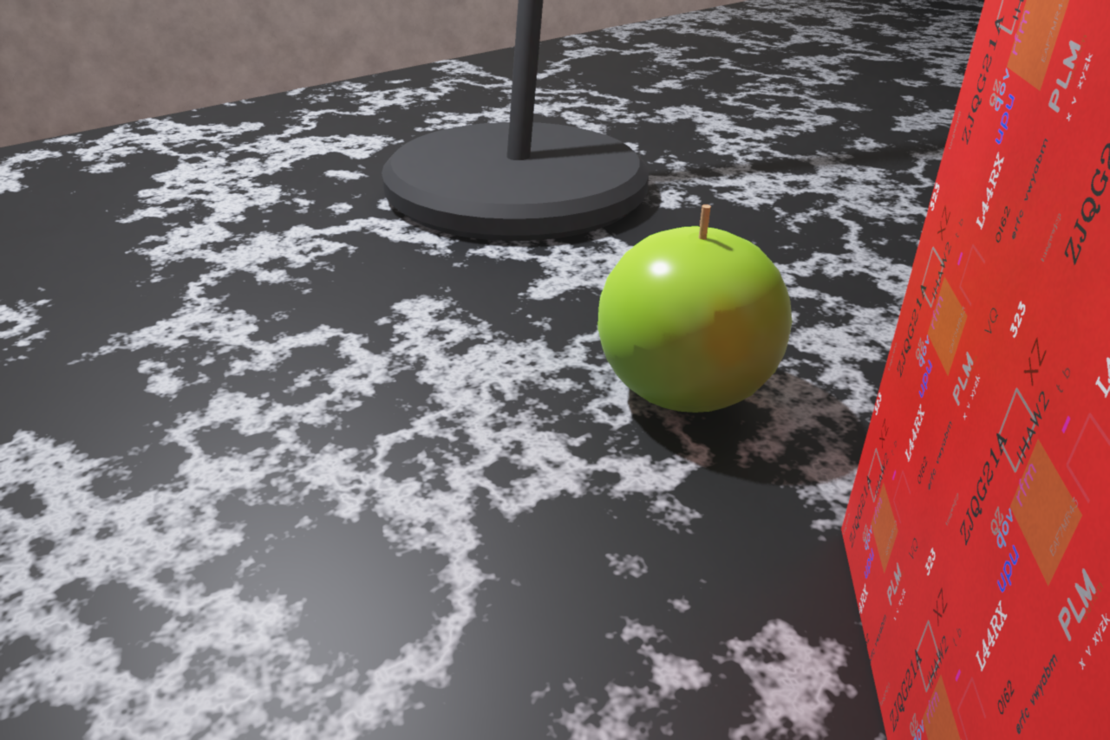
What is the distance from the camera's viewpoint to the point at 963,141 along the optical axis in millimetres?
159

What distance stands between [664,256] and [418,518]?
10.4cm

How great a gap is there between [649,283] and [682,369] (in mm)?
27

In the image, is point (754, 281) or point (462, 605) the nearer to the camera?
point (462, 605)

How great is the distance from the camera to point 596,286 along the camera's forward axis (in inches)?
13.64

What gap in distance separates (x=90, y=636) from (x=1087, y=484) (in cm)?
20.2

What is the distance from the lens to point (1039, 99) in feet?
0.419

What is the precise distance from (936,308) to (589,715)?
11.1cm

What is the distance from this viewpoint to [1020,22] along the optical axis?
0.137 metres

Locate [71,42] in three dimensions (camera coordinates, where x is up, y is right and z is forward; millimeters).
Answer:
(807, -1192, 2052)

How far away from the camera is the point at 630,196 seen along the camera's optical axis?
1.305ft

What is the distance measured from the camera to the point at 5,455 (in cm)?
24.8

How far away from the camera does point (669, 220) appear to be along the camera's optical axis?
407 millimetres

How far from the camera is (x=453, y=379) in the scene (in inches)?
11.27

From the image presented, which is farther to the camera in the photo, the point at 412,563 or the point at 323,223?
the point at 323,223

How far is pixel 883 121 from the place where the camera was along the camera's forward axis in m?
0.554

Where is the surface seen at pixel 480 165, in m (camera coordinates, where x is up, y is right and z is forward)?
(0.103, -0.037, 0.417)

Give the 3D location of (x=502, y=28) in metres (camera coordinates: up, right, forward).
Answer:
(0.975, -0.150, 2.372)

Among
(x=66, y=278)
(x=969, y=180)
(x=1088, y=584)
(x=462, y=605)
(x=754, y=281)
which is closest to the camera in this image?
(x=1088, y=584)

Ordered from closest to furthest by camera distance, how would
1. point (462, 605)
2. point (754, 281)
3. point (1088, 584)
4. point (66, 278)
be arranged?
1. point (1088, 584)
2. point (462, 605)
3. point (754, 281)
4. point (66, 278)

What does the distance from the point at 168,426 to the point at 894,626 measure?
21.4cm

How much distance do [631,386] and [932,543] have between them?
11.7cm

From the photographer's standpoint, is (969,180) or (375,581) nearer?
(969,180)
